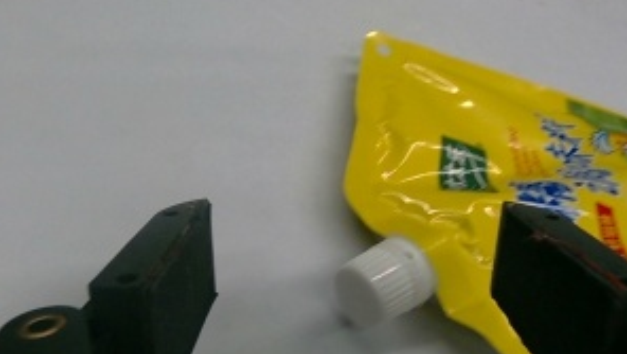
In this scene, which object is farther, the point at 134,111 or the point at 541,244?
the point at 134,111

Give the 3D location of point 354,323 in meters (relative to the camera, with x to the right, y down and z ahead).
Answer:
(0.012, 0.044, 0.136)

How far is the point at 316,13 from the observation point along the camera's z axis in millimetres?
253

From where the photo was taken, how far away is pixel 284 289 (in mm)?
140

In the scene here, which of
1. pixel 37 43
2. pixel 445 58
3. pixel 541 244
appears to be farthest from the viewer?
pixel 445 58

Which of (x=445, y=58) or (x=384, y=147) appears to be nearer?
(x=384, y=147)

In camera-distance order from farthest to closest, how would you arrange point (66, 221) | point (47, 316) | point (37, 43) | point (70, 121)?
point (37, 43), point (70, 121), point (66, 221), point (47, 316)

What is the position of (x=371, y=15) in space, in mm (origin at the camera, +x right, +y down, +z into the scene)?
(32, -89, 262)

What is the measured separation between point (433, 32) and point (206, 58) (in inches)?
5.13

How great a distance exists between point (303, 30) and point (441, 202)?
128 millimetres

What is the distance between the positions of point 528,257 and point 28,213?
14.1 centimetres

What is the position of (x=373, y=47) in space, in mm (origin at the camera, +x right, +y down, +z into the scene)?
(27, -58, 212)

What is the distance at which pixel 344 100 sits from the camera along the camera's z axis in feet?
0.682

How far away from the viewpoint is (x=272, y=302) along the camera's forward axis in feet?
0.448

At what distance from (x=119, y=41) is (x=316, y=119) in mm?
94

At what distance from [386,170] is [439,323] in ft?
0.180

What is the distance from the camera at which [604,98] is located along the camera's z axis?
9.96 inches

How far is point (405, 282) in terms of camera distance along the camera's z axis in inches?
5.12

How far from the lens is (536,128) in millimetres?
198

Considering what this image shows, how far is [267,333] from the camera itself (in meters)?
0.130

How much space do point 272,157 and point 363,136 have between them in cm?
3.5

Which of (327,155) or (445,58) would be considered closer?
(327,155)

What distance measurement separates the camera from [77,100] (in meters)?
0.176
